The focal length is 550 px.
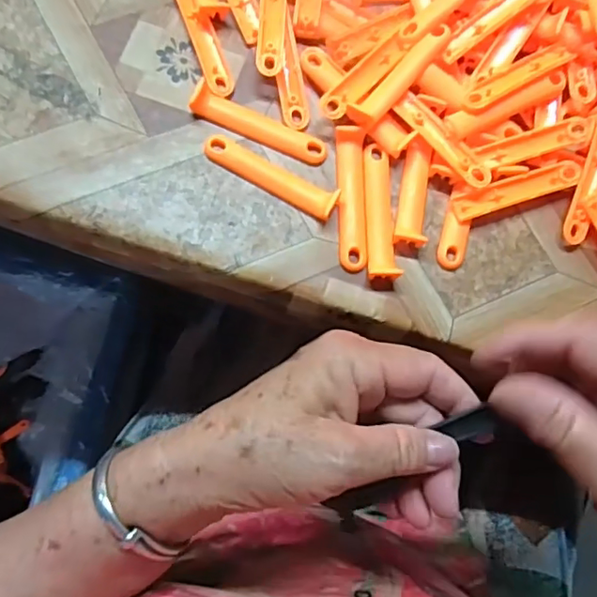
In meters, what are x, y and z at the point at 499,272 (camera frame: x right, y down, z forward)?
(0.109, -0.014, 0.301)

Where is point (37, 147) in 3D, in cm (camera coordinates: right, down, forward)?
(-13.6, -7.8, 28.6)

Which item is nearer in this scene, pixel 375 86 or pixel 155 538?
pixel 155 538

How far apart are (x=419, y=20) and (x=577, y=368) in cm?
20.6

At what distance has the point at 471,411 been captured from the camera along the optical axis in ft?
0.841

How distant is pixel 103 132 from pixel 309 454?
0.198 meters

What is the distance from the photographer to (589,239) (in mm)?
308

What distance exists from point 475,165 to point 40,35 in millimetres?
245

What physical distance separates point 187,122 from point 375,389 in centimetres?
17.5

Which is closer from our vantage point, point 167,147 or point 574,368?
point 574,368

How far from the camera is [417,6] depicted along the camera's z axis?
1.036 ft

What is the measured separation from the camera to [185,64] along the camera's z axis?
30.5 centimetres

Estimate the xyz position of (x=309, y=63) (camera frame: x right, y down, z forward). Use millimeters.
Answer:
(6, -130, 306)

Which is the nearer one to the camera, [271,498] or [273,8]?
[271,498]

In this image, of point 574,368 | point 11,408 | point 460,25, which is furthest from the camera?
point 11,408

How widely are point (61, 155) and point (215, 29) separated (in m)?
0.110

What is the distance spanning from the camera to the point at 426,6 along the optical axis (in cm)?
31.7

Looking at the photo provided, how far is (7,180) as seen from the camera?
282 mm

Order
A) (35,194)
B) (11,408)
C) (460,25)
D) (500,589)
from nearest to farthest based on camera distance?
(35,194)
(460,25)
(500,589)
(11,408)

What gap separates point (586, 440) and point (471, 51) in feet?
0.722

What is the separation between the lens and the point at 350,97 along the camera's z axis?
0.974 ft

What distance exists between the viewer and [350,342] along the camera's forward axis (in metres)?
0.245

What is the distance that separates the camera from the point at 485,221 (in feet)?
0.998
